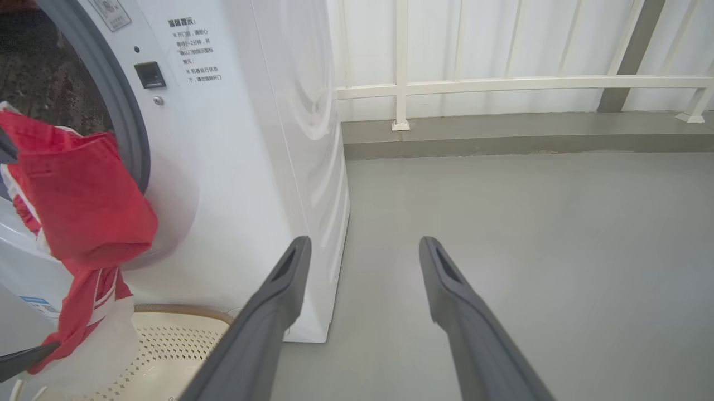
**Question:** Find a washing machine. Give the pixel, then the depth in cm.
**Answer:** x=250, y=166, 27.7 cm

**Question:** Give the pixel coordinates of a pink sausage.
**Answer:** Not found.

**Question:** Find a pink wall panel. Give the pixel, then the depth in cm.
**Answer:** No pink wall panel visible.

